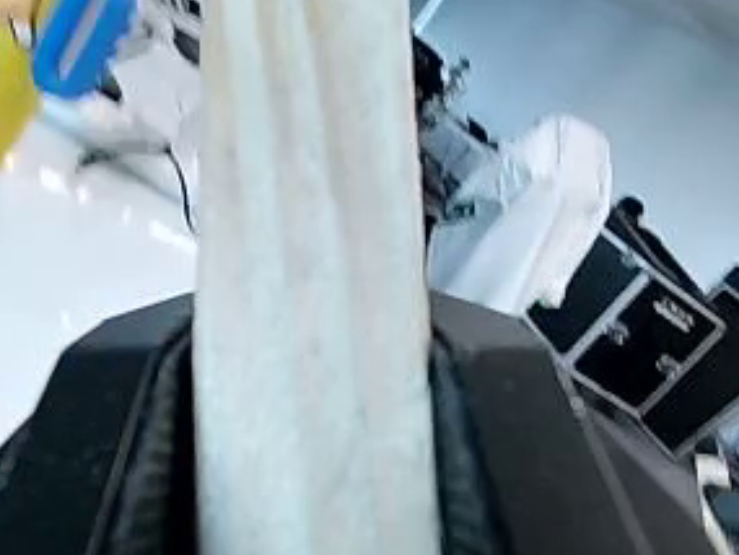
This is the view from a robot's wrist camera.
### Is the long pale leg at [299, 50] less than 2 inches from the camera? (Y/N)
N

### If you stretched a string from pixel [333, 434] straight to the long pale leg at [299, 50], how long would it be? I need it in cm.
4 centimetres

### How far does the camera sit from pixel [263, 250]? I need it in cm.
7 centimetres

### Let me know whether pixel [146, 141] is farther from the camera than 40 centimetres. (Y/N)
Y

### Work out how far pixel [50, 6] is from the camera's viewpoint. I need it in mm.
519 millimetres

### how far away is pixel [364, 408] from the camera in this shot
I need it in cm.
7 centimetres

